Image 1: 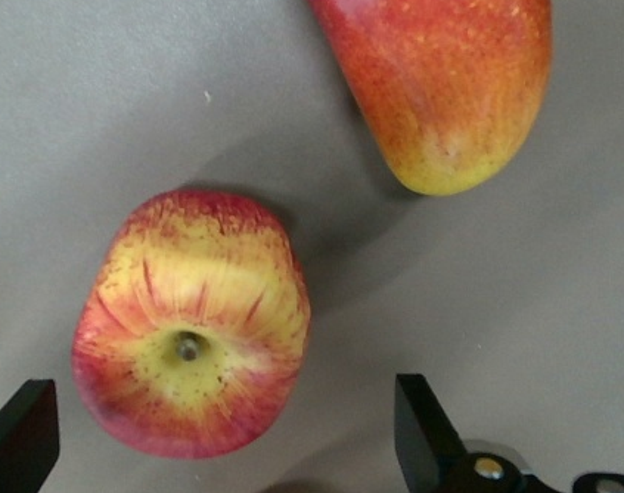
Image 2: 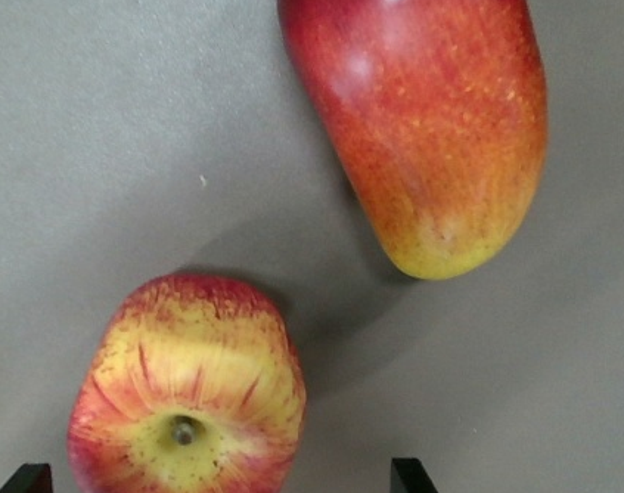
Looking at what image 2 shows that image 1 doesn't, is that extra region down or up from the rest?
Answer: up
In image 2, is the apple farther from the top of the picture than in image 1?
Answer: yes
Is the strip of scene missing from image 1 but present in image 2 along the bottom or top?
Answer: top
